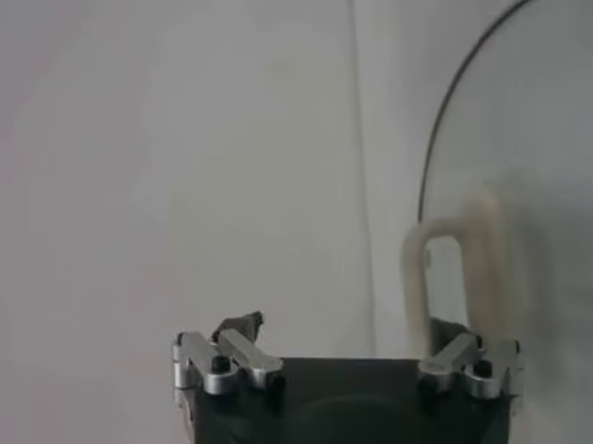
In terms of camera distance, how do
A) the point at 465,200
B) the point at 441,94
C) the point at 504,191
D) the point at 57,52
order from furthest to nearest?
the point at 57,52, the point at 441,94, the point at 465,200, the point at 504,191

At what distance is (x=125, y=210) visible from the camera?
48.7cm

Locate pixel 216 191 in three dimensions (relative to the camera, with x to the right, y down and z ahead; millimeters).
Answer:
(-96, -37, 491)

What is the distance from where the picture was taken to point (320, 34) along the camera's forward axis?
19.01 inches

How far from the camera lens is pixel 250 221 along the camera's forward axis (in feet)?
1.62

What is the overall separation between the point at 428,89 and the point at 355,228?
0.762ft

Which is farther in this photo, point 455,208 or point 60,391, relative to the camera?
point 60,391

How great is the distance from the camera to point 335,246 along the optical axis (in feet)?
1.64

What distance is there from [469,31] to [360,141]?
256 millimetres

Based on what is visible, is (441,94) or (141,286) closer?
(441,94)

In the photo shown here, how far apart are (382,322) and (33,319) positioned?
1.360ft

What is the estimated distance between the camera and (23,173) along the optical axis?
47.9 centimetres

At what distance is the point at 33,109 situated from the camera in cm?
47.6

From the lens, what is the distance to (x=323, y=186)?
0.50m

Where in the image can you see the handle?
(459,272)

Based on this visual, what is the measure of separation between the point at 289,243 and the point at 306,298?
0.242 feet

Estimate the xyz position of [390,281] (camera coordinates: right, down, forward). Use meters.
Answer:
(0.103, 0.065, 0.428)

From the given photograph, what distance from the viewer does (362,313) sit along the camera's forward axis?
50.7 cm
